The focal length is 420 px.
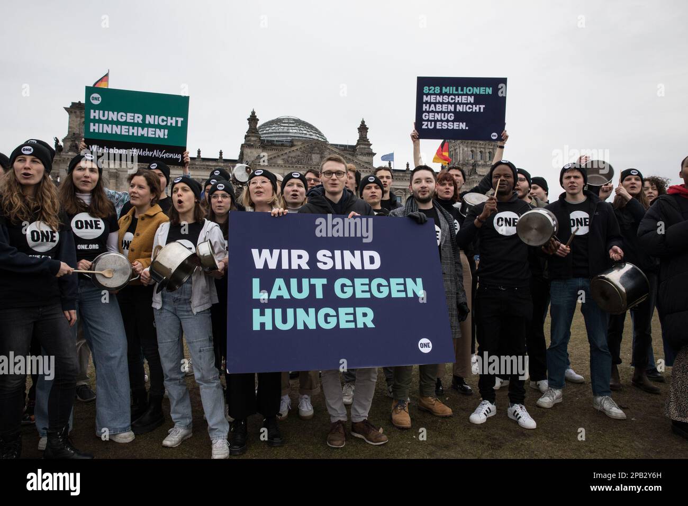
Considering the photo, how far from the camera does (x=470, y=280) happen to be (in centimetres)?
587

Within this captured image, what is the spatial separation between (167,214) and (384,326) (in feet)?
10.1

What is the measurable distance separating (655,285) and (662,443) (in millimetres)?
2826

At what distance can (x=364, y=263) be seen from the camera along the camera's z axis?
418 cm

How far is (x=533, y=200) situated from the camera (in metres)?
7.52

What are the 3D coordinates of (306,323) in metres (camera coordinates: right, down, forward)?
(-0.34, 0.65, 3.82)

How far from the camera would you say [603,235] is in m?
5.08

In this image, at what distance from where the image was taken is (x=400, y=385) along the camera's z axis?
181 inches

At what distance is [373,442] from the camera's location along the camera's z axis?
160 inches

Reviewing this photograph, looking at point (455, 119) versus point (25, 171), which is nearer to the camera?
point (25, 171)

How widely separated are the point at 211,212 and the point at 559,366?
15.4 feet

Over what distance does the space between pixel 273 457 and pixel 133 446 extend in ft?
4.63

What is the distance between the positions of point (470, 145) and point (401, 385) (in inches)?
2312

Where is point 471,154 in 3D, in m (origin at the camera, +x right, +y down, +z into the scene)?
(18.74, -14.40, 61.25)

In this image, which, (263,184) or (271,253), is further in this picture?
(263,184)

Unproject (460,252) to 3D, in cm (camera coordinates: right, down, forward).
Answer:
(166, 0, 595)

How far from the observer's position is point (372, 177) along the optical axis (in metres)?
5.88

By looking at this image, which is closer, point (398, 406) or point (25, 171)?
point (25, 171)

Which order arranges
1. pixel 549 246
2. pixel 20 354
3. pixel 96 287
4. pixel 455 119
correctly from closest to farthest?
pixel 20 354
pixel 96 287
pixel 549 246
pixel 455 119

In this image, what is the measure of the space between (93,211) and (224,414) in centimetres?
242

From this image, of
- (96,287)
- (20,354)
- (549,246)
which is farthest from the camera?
(549,246)

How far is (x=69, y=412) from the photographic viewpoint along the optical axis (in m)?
3.80

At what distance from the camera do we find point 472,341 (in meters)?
6.55
